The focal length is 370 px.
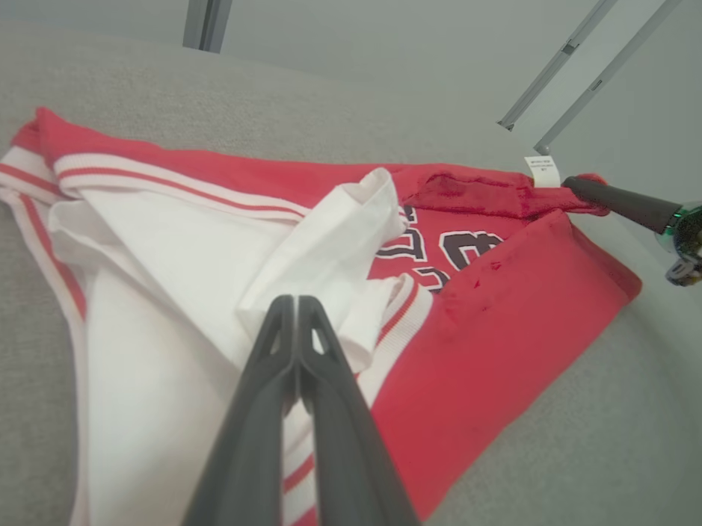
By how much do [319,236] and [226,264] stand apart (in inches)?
1.58

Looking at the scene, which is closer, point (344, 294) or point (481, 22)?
point (344, 294)

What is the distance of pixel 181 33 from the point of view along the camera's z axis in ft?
1.81

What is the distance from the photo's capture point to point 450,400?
0.526 ft

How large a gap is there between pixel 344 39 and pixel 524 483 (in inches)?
30.37

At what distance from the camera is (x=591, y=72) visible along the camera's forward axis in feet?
3.17

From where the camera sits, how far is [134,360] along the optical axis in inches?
3.98

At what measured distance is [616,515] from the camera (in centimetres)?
18.8

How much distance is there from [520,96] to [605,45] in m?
0.27

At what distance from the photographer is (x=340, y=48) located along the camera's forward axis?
733 millimetres

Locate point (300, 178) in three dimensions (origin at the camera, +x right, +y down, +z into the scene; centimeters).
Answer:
(-2.7, -4.5, 19.7)

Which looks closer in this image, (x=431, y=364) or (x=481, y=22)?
(x=431, y=364)

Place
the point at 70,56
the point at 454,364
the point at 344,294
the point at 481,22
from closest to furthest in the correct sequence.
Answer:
the point at 344,294 → the point at 454,364 → the point at 70,56 → the point at 481,22

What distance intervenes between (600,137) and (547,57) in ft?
0.91

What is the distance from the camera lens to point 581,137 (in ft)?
3.42

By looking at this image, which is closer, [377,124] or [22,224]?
[22,224]

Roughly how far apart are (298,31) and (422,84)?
372mm

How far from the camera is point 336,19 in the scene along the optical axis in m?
0.68

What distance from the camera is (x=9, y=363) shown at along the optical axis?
0.09 metres

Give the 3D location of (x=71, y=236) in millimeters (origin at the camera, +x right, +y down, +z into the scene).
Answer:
(-91, -9, 109)

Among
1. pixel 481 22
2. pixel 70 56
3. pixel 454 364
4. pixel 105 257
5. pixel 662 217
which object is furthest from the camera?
pixel 481 22

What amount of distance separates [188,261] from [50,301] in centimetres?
4.7

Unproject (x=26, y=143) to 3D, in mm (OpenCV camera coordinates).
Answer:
(-125, -47, 126)
